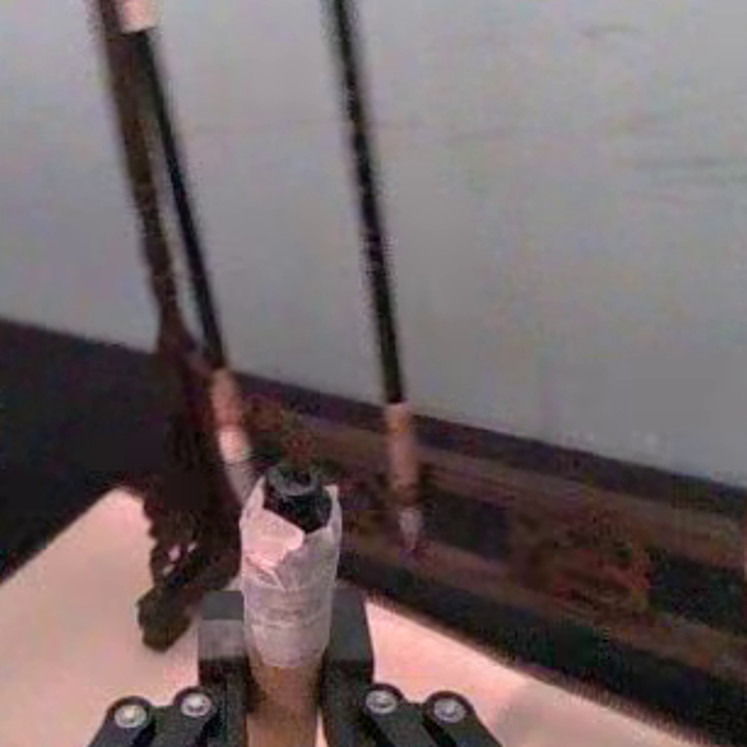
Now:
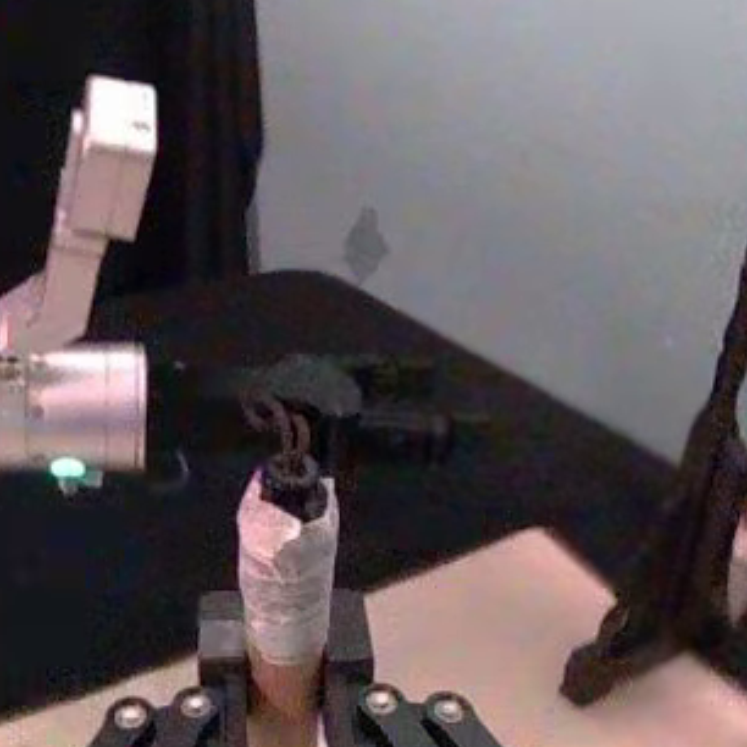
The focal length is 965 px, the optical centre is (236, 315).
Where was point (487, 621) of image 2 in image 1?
[72, 600]
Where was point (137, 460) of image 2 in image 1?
out of view
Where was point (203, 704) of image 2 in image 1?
on the gripper
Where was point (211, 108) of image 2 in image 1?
out of view
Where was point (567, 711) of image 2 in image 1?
[150, 660]
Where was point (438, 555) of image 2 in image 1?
[25, 551]
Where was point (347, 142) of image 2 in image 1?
out of view
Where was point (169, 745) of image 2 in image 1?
on the gripper
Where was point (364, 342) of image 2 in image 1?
out of view
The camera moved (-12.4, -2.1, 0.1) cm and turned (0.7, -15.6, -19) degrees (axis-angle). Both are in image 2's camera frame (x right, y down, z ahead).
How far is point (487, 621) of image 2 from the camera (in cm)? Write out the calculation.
Match in image 1: (72, 600)
Lens distortion: small
Without the rotation = (72, 600) rotated by (-0.7, 15.6, 19) degrees = (247, 582)
Parallax in x = 247 − 487 = -240 px
Pixels from centre = 247 − 236 = 11 px
Depth = (focal length × move right − pixels from centre × move ahead) ÷ parallax = (965 × (-12.4) − 11 × 0.1) ÷ (-240) = (-11966 − 1.1) ÷ (-240) = -11967.1 ÷ (-240) = 49.9 cm
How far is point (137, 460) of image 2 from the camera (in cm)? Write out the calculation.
Match in image 1: out of view, so can't triangulate
Estimated depth ≈ 41.4 cm
